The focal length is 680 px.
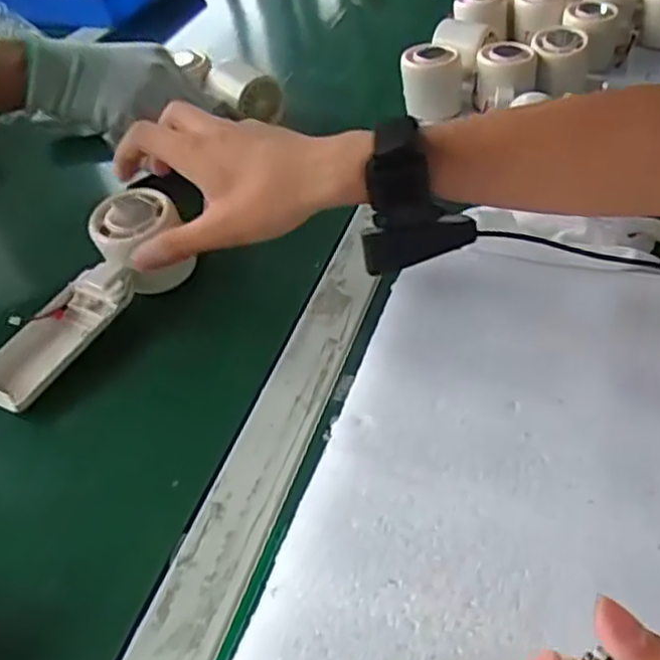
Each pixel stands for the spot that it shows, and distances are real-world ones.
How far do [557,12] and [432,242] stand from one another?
0.451 meters

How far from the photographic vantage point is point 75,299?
495 mm

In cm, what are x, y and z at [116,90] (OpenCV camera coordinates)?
(-15.6, -18.2, 54.3)

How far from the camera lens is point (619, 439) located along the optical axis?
1.100 feet

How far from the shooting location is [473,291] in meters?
0.434

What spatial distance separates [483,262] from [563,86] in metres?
0.340

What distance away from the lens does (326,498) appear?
0.338 m

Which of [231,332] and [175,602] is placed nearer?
[175,602]

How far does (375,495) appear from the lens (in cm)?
33.2

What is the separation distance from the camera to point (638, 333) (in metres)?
0.388

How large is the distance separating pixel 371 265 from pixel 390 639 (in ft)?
0.707

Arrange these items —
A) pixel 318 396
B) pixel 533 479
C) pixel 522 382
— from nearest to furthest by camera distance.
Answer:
pixel 533 479 < pixel 522 382 < pixel 318 396

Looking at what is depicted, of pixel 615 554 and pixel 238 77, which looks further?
pixel 238 77

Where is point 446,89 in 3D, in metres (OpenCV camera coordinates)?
(0.112, -0.230, 0.627)

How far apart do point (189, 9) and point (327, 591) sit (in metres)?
0.996

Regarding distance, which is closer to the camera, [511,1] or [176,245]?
[176,245]

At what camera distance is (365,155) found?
1.200 feet

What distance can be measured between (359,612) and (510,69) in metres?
0.493

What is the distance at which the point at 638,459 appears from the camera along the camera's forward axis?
0.324 m

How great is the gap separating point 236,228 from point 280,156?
0.052 meters

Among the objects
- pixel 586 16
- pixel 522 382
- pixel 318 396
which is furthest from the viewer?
pixel 586 16

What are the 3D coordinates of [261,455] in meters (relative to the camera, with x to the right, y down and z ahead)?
(-0.036, 0.069, 0.397)

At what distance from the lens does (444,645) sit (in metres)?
0.280
